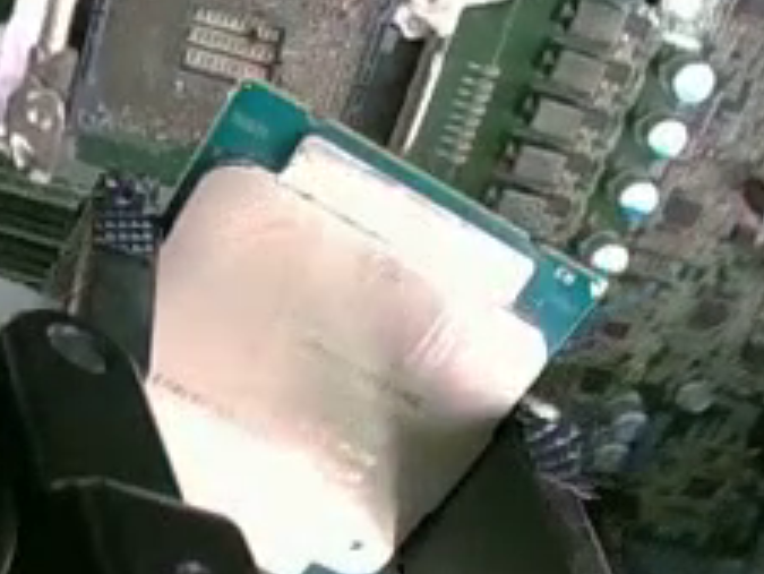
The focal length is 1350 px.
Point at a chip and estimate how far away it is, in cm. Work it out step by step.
Position in the image: (208, 5)
Edges: (96, 8), (371, 68)
Size in pixels = √((371 − 96)² + (68 − 8)²) = 281 px
Physical size ≈ 5.7 cm
Distance from the camera = focal length × physical size / size in pixels = 1350 × 5.7 / 281 = 27.4 cm
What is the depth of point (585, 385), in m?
0.32
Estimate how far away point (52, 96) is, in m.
0.28
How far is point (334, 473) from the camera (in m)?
0.15
